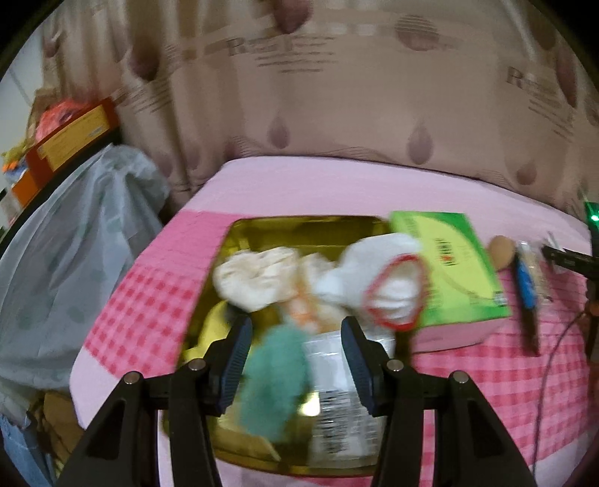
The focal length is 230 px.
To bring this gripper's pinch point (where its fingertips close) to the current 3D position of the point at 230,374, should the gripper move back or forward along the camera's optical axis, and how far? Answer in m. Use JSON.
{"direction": "back", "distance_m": 0.052}

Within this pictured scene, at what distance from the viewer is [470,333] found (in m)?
0.14

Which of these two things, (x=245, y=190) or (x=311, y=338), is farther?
(x=245, y=190)

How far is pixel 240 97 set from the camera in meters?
0.41

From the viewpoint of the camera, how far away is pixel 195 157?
1.491ft

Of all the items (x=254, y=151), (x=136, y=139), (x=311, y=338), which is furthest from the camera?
(x=136, y=139)

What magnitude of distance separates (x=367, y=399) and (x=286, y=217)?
21.1 cm

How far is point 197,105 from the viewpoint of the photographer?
0.38 m

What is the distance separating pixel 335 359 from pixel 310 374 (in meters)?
0.02

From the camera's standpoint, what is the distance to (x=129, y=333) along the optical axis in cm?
22.1

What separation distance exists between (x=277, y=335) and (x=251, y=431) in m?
0.07

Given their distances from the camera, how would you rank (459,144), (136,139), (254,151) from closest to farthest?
1. (459,144)
2. (254,151)
3. (136,139)

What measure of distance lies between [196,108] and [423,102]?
0.45m

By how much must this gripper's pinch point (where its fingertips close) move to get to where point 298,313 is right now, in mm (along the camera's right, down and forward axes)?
(4, 14, 66)

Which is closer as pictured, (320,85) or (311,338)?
(311,338)

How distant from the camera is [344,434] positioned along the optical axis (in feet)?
0.40

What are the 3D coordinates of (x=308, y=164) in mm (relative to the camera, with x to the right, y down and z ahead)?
(27, -188, 439)

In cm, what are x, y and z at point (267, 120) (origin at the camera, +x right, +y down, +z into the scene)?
(-6.0, -29.6, 43.0)

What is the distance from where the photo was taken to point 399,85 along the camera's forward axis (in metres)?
0.29

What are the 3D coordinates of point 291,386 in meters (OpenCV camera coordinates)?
(-0.002, 0.084, 0.134)

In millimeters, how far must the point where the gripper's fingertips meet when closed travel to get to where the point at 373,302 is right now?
47

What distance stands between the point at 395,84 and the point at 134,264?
0.54m

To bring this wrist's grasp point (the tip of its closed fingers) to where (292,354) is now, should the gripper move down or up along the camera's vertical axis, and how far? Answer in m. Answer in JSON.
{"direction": "down", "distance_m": 0.032}

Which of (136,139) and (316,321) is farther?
(136,139)

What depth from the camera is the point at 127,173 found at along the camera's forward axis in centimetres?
56.5

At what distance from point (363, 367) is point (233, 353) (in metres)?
0.05

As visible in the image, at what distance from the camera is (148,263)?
0.30 metres
